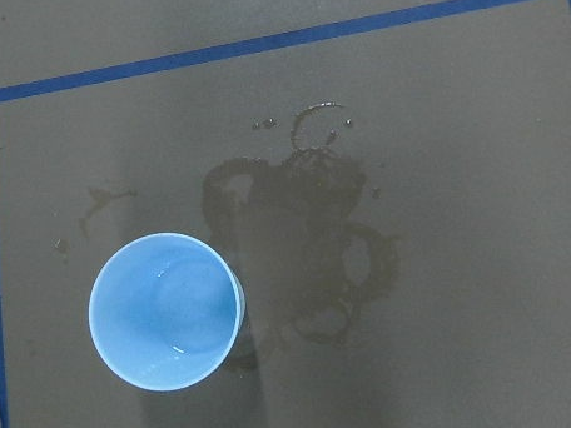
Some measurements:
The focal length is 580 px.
depth from camera for point [505, 153]
In centimetres, please. Approx. 36.1 cm.
Please give distance of point [483, 397] from point [258, 194]. In centimetres, please. Approx. 18.0 cm.
Looking at this photo, what's the depth of point [371, 85] (centimetres)? Approx. 37.1 cm.
Estimate the distance between the camera and point [226, 158]. In centimetres, please. Approx. 37.4 cm.
Is the gap between the camera and point [272, 114] smaller than 15 cm? No.
Depth of point [483, 397] from the viewer (centimetres)? Approx. 34.7 cm.
From this vantage point, how far off is point [500, 242] (centimetres)? Approx. 35.6 cm.
Tell me the distance between the camera and point [258, 194]. In centimetres, please. Approx. 37.0 cm.
